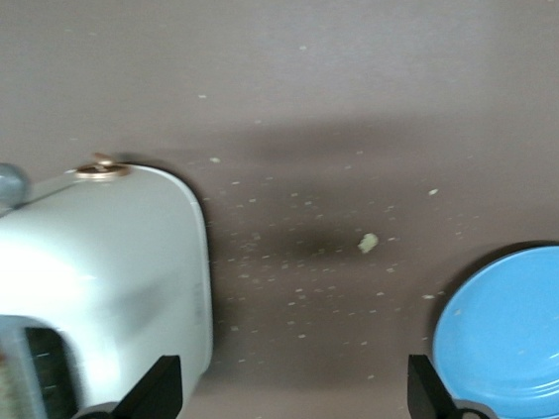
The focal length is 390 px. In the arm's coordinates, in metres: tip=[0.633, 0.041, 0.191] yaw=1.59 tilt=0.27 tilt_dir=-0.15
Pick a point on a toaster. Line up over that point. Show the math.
Toaster: at (106, 290)
Where the gripper would land: (318, 209)
Error right in the picture ≈ -0.112 m
Error up in the picture ≈ 0.005 m (measured in the arm's xy plane; from this camera angle, the point appears below the landing spot)
Picture right, in the arm's axes = (cos(yaw), sin(yaw)) = (cos(1.59), sin(1.59)) = (-0.019, 1.000)
Picture up, in the arm's axes = (-sin(yaw), cos(yaw)) = (-1.000, -0.019)
Move = error right · picture right + error up · picture up = -0.112 · (-0.019, 1.000) + 0.005 · (-1.000, -0.019) = (-0.003, -0.112) m
Goal = tip + move = (0.633, 0.041) + (-0.003, -0.112) = (0.630, -0.071) m
Distance to move = √((-0.003)² + (-0.112)²) = 0.112 m
Lined up before moving (within 0.02 m)? 0.112 ≥ 0.02, so no
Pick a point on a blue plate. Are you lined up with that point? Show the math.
Blue plate: at (533, 338)
Where the gripper would land: (318, 209)
Error right in the picture ≈ 0.213 m
Error up in the picture ≈ -0.137 m
Picture right, in the arm's axes = (cos(yaw), sin(yaw)) = (cos(1.59), sin(1.59)) = (-0.019, 1.000)
Picture up, in the arm's axes = (-sin(yaw), cos(yaw)) = (-1.000, -0.019)
Move = error right · picture right + error up · picture up = 0.213 · (-0.019, 1.000) + (-0.137) · (-1.000, -0.019) = (0.133, 0.216) m
Goal = tip + move = (0.633, 0.041) + (0.133, 0.216) = (0.766, 0.257) m
Distance to move = √(0.133² + 0.216²) = 0.254 m
Lined up (within 0.02 m)? 0.254 ≥ 0.02, so no
